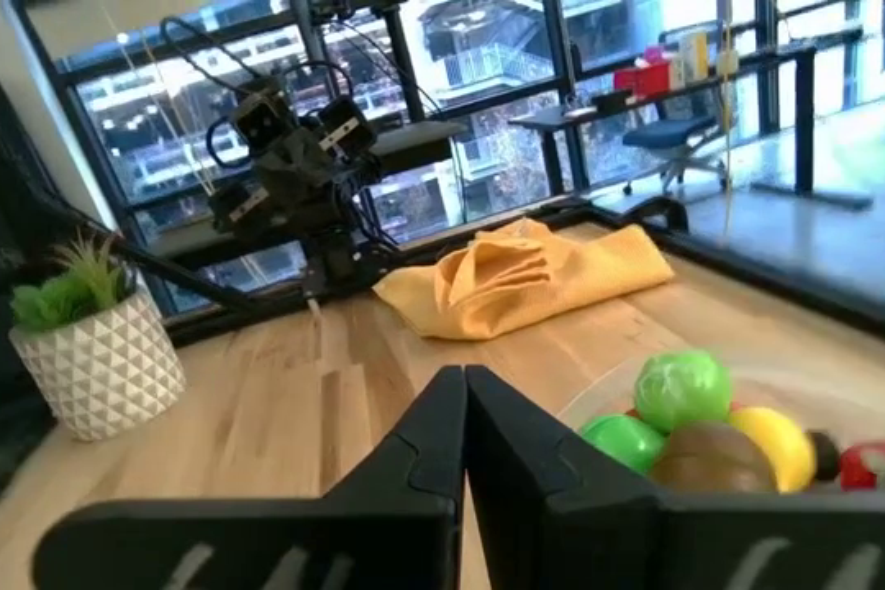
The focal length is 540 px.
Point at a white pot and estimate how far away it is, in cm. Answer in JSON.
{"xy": [104, 366], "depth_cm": 52.6}
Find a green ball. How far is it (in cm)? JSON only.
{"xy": [682, 387], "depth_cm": 27.4}
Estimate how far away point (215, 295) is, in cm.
73.4
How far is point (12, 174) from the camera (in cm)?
63.2
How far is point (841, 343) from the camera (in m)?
0.382
